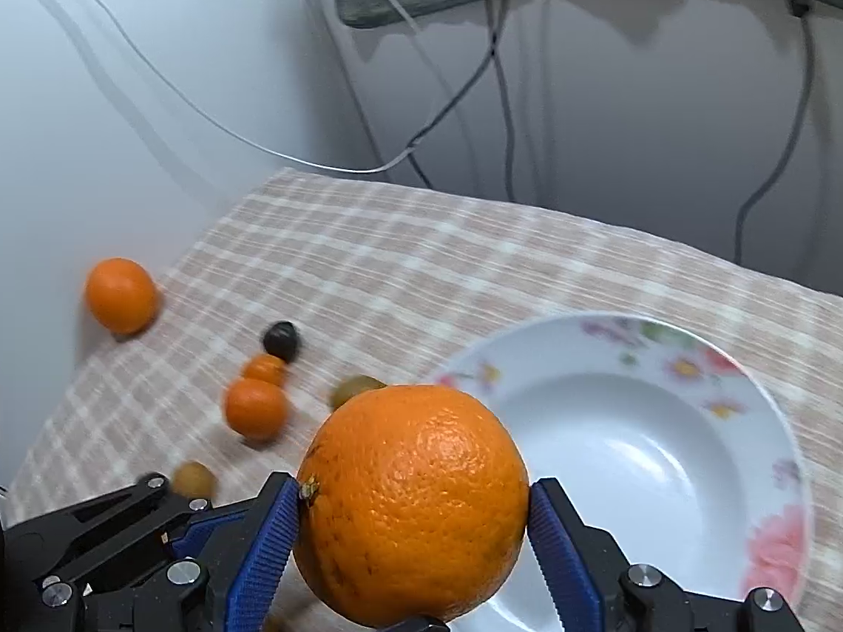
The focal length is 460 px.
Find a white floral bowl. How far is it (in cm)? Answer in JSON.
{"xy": [642, 449], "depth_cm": 17.9}
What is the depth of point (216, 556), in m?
0.083
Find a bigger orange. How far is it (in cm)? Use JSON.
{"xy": [120, 293], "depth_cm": 33.5}
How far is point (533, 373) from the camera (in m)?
0.201
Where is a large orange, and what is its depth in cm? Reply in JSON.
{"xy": [412, 504], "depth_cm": 10.0}
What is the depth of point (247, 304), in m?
0.334
